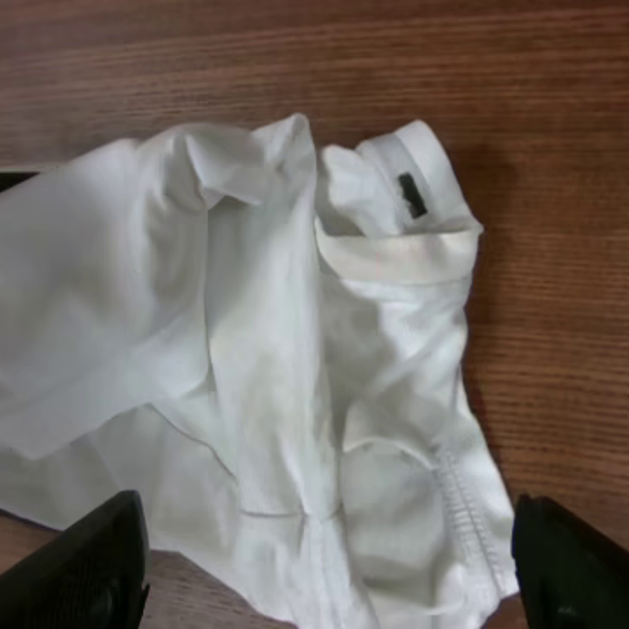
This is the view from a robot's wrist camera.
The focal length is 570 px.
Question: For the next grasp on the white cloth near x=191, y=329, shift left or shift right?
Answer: left

